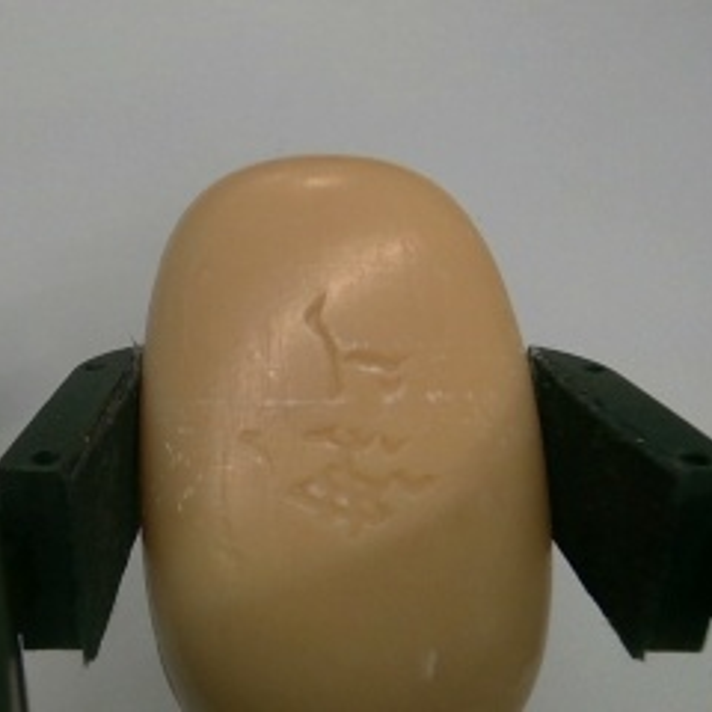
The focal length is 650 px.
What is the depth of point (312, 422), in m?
0.08
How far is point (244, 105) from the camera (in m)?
0.26
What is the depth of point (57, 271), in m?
0.22
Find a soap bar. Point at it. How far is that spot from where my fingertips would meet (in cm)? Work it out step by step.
Where the fingertips would meet: pixel (322, 399), depth ≈ 11.4 cm
Soap bar: pixel (342, 482), depth ≈ 7.9 cm
Ahead = object depth - fingertip depth = 7.9 - 11.4 = -3.5 cm
Right of the fingertips ≈ 0.0 cm
Down from the fingertips ≈ 0.8 cm
Total distance = √(ahead² + right² + down²) = √((-3.5)² + 0.0² + 0.8²) = 3.6 cm
